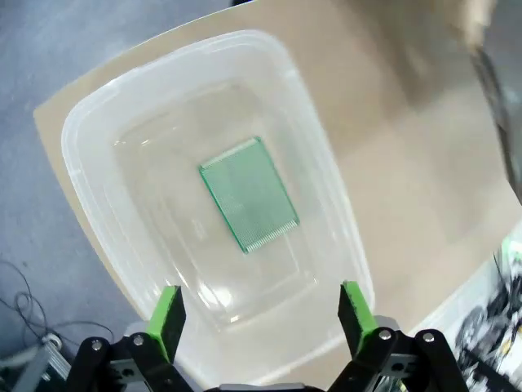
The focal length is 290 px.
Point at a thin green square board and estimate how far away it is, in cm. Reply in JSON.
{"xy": [241, 179], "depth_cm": 33.7}
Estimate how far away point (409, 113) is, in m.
0.383
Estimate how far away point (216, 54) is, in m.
0.231
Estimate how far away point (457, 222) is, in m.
0.447
